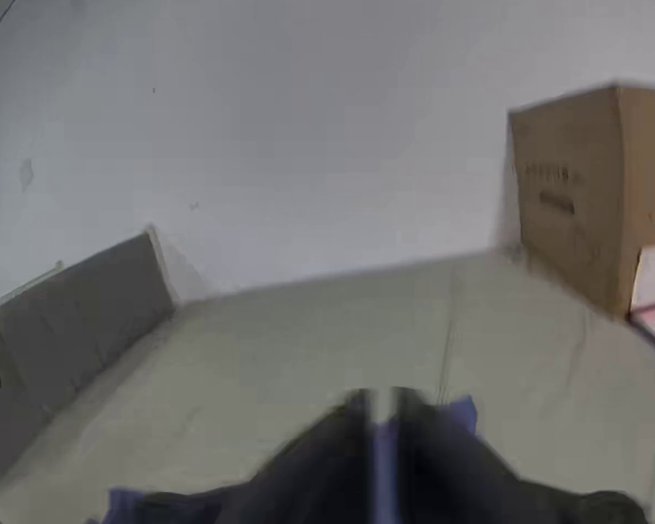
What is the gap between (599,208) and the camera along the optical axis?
1.619ft

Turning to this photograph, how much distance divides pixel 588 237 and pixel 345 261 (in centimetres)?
83.6

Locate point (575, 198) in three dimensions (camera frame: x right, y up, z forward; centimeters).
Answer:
(60.6, 16.3, 59.2)

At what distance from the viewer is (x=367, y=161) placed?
1.06 metres

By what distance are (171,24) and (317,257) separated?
47.97 inches

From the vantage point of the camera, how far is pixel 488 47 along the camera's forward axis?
32.67 inches

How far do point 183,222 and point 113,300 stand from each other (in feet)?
1.46

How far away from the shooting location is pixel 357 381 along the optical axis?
0.57 meters

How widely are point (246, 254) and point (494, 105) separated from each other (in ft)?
3.63

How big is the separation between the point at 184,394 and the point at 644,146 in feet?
3.72

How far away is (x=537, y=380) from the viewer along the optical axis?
42.0 centimetres

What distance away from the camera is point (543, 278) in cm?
74.1

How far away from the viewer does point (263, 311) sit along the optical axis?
1.04m

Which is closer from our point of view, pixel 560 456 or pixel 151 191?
pixel 560 456

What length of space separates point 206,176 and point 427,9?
3.428 feet

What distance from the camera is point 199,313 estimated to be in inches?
46.78

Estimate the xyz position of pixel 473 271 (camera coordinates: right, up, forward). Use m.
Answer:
(0.464, -0.029, 0.915)

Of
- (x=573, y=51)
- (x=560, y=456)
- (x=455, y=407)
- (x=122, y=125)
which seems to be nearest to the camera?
(x=560, y=456)

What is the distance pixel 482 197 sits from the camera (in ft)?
3.34

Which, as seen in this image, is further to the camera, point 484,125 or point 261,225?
point 261,225

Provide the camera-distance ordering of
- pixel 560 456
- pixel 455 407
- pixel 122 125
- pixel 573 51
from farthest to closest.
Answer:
pixel 122 125
pixel 573 51
pixel 455 407
pixel 560 456

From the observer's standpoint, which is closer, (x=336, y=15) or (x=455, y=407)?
(x=455, y=407)

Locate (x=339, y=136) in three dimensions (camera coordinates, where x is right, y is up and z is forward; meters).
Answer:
(0.033, 0.442, 1.047)
